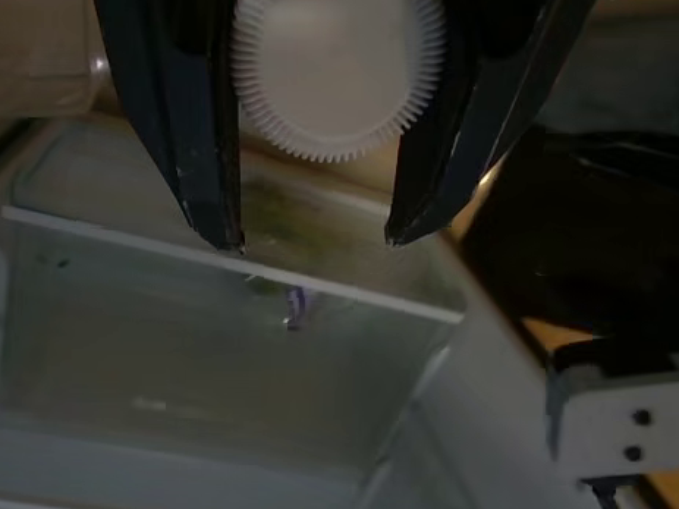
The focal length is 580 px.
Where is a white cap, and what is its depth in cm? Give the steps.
Location: (338, 50)
Edge pixels: (233, 54), (442, 54)
Span in the image = 442 - 233 = 209 px
True span: about 2.8 cm
Distance from the camera = focal length * true span / span in the image = 580 * 2.8 / 209 = 7.8 cm
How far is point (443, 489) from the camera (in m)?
0.546
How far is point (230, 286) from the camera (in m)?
0.690
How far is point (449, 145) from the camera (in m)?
0.080
